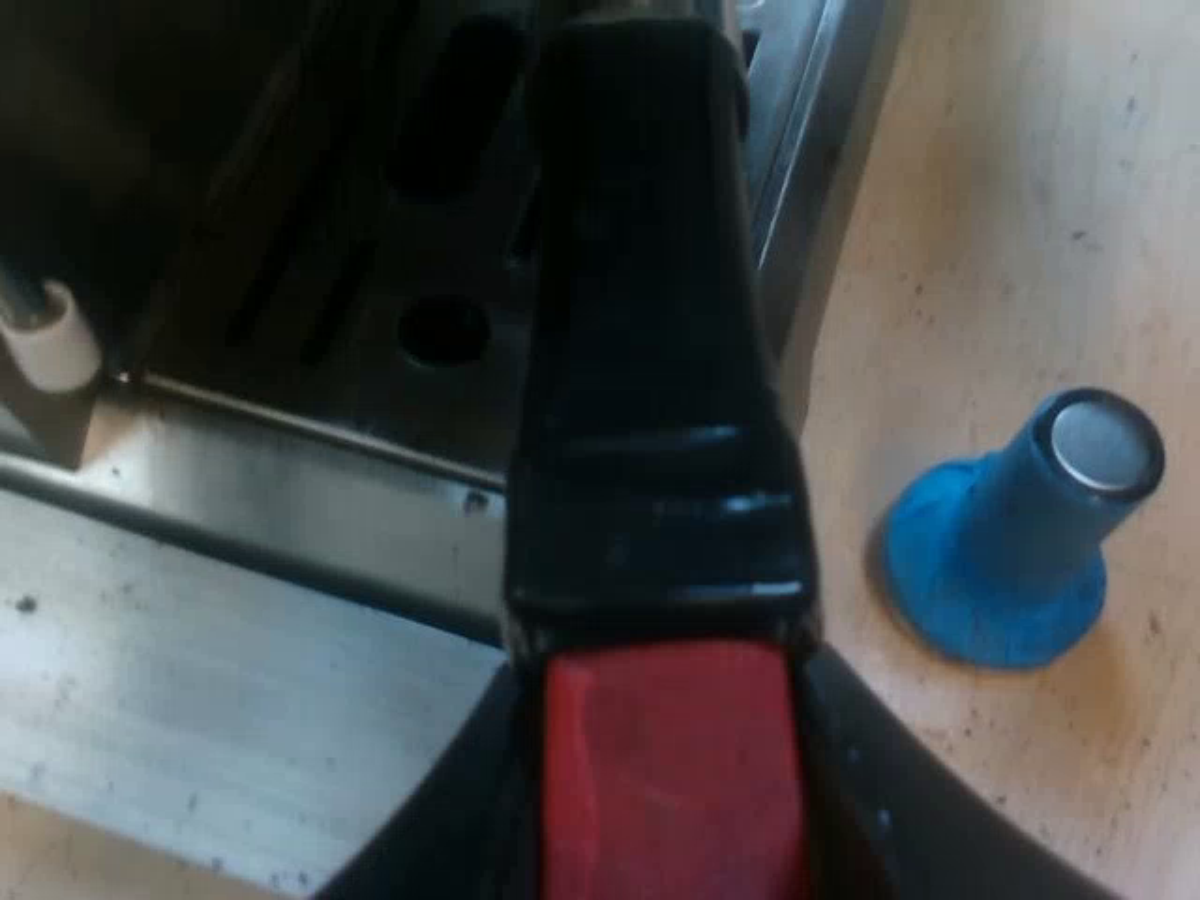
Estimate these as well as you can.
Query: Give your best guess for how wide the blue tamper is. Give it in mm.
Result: 43 millimeters
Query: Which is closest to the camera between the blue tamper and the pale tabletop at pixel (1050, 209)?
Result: The blue tamper
